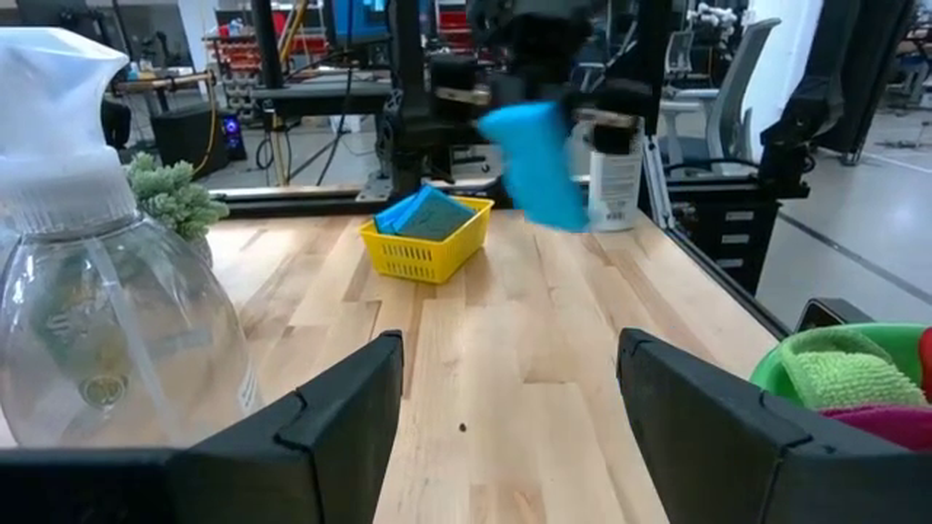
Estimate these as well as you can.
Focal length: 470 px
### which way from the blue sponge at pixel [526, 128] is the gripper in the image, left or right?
left

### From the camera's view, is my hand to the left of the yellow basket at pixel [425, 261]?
no

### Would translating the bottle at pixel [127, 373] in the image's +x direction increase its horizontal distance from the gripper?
no

